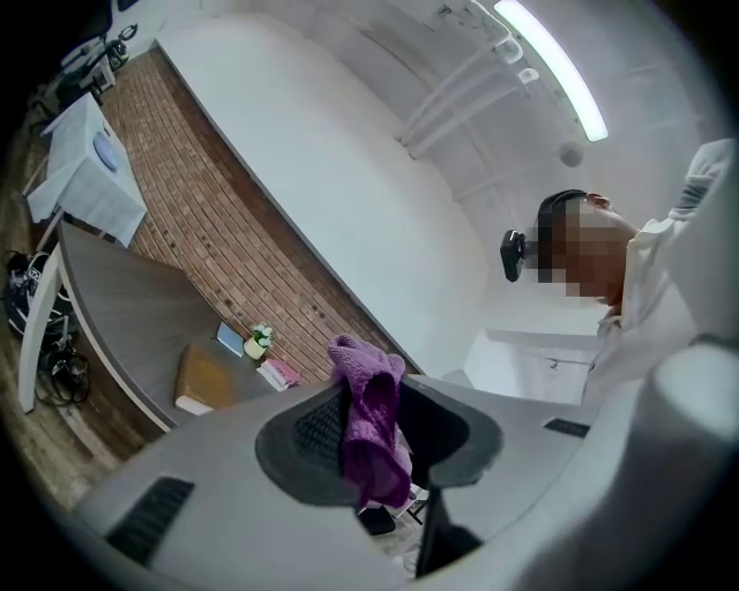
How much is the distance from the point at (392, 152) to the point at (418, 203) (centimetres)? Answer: Estimated: 53.4 cm.
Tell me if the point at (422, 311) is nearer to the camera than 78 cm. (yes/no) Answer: no
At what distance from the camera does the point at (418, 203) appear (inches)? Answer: About 56.6 in from the camera.
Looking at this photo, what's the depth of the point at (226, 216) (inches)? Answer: It's 32.5 in away.
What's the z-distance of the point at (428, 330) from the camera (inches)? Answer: Approximately 55.2 in.
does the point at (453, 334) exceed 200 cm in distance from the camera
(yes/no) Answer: no
